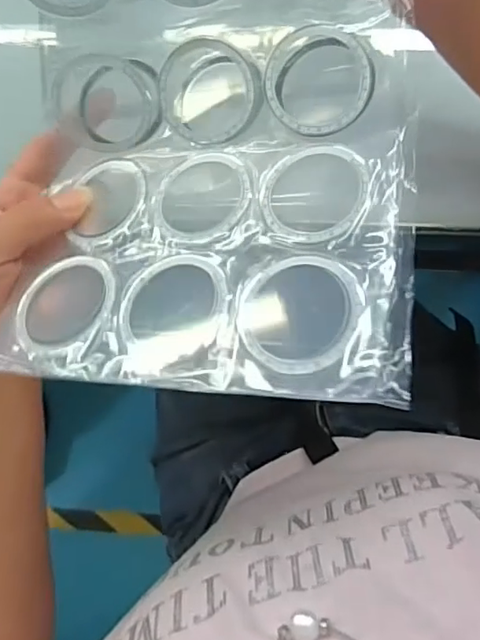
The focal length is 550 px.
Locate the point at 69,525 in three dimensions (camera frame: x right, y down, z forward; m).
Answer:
(-0.321, 0.375, 1.191)

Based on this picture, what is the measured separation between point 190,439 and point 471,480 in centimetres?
29.9

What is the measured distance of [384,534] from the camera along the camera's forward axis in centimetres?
26.8

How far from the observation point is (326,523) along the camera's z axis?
29.0 centimetres

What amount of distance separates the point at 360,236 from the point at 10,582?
0.924 ft

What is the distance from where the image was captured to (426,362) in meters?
0.52

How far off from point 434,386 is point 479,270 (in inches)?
23.90

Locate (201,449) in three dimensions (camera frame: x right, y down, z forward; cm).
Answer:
(-3.1, 10.8, 53.2)

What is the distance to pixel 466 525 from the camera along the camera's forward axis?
0.824ft

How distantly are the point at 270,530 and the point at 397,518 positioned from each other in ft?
0.23

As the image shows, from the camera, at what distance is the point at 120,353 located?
0.24 metres

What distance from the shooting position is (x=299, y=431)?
0.46m

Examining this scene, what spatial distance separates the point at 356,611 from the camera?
0.798 feet

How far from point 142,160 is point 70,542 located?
1.07 meters

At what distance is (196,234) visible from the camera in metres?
0.26

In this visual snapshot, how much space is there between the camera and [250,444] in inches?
19.84

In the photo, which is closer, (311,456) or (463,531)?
(463,531)

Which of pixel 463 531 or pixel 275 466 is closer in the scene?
pixel 463 531

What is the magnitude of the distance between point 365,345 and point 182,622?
14.8 cm

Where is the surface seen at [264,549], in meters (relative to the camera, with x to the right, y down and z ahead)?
(0.014, 0.104, 0.289)
